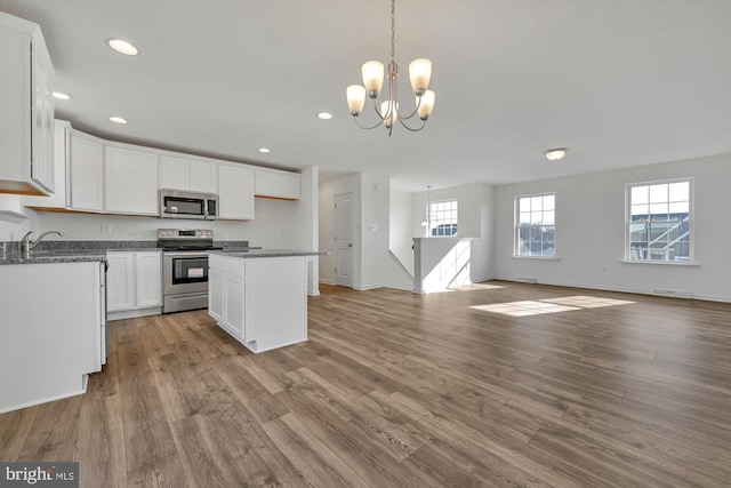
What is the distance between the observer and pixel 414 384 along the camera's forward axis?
2.21 metres

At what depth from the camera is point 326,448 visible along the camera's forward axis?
5.04 feet

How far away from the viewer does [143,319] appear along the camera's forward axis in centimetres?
403

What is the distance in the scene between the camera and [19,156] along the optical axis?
1.85m

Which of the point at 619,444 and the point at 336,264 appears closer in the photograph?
the point at 619,444

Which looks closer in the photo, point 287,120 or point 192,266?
point 287,120

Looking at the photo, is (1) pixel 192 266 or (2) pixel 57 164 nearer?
(2) pixel 57 164

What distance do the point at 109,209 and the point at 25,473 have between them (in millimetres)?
3537

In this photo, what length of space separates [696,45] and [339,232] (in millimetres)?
5653

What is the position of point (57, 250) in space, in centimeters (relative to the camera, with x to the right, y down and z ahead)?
(-395, 9, 386)

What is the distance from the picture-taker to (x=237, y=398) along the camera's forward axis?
201 cm

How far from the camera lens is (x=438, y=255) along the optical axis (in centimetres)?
636

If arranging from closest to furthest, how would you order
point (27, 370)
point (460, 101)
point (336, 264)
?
point (27, 370)
point (460, 101)
point (336, 264)

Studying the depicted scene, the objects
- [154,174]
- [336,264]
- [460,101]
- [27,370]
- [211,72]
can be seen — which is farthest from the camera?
[336,264]

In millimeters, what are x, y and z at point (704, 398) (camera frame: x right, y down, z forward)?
(2267, 1032, 2010)

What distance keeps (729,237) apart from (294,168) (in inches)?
298

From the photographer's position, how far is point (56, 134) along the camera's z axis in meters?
3.35

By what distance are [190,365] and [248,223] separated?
349 centimetres

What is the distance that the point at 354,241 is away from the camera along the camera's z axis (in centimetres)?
644

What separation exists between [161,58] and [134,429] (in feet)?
8.37

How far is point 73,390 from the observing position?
81.3 inches

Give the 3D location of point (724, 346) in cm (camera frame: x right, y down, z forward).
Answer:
(355, 101, 296)

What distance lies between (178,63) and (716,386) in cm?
470
